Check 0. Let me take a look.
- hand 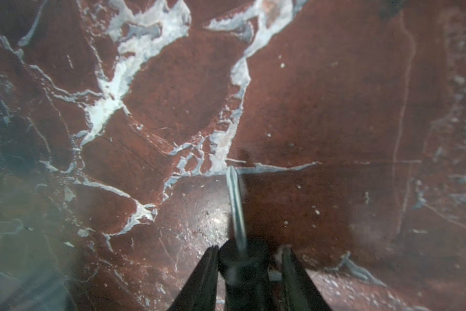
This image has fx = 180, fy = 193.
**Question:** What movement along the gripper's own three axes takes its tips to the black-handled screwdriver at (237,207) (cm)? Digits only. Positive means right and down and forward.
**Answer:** [-0.6, -2.7, +0.5]

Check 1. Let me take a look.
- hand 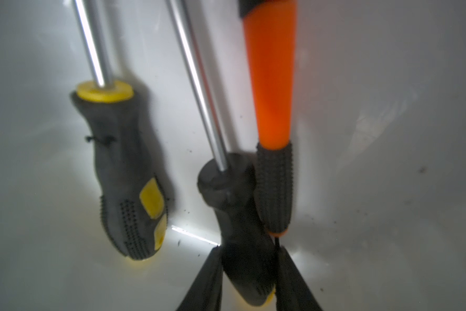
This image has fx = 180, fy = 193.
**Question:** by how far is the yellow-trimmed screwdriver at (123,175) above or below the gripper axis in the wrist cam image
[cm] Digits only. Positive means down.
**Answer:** -4.8

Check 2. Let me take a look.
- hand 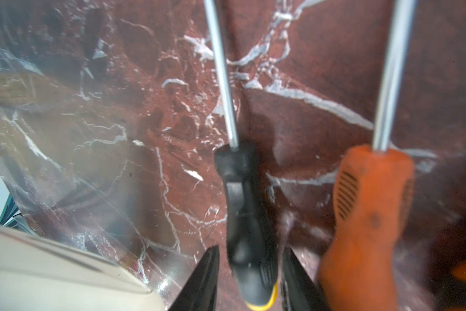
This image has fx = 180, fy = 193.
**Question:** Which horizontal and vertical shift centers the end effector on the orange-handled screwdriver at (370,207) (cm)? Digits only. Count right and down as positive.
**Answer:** [+3.9, -4.9]

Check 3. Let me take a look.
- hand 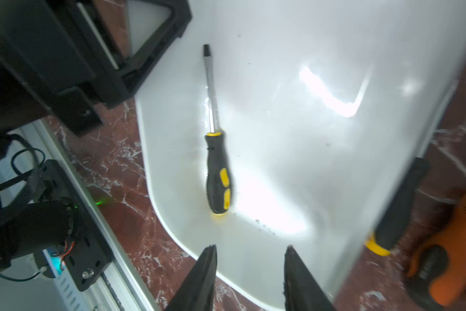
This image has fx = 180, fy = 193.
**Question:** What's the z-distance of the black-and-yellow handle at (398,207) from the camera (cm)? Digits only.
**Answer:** 15.6

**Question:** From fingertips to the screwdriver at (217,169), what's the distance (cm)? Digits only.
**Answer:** 9.5

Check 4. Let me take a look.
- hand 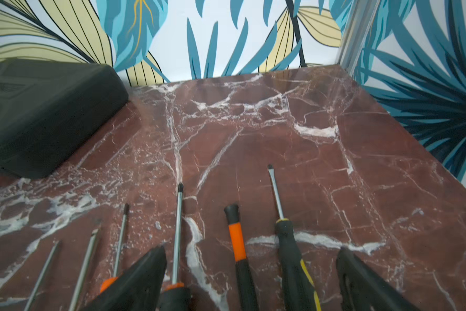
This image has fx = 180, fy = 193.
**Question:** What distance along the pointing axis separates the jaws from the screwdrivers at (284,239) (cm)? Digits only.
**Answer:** 4.7

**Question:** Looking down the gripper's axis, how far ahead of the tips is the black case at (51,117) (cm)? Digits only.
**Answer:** 15.8

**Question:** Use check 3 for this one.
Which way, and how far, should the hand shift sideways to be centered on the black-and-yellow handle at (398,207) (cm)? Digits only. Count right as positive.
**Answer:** +13.2

